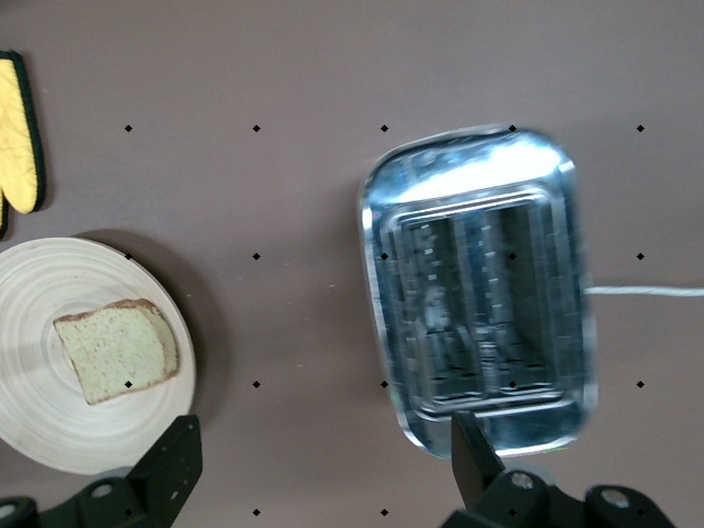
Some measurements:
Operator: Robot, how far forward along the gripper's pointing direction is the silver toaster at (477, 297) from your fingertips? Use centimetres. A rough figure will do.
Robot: about 15 cm
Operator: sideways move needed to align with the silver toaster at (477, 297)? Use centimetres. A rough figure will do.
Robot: 10 cm right
